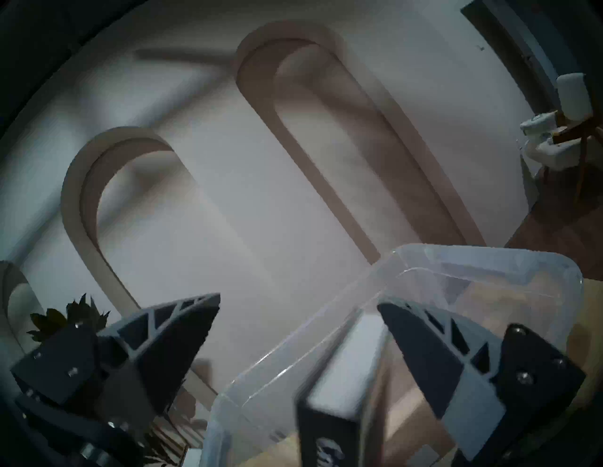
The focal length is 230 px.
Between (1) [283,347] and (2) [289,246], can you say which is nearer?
(1) [283,347]

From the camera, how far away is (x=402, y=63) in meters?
1.384

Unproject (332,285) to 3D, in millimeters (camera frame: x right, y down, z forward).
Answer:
(194, 300, 1308)

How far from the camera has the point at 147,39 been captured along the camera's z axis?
1140mm

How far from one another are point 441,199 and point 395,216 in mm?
401

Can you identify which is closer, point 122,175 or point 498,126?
point 122,175

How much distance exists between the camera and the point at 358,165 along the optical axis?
153.2cm

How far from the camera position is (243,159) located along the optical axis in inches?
48.72

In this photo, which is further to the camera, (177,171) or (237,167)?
(177,171)

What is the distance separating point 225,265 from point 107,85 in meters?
1.335

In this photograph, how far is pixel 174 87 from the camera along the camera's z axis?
117.7 cm

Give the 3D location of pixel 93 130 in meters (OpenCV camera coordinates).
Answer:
(-1.184, -0.593, 1.102)

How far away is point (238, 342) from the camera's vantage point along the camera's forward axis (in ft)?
4.581

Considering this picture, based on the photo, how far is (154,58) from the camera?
115.4 centimetres

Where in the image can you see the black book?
(329,423)

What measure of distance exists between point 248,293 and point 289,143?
38.89 inches

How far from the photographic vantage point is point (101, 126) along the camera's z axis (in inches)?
43.70

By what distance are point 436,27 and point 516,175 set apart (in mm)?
1534
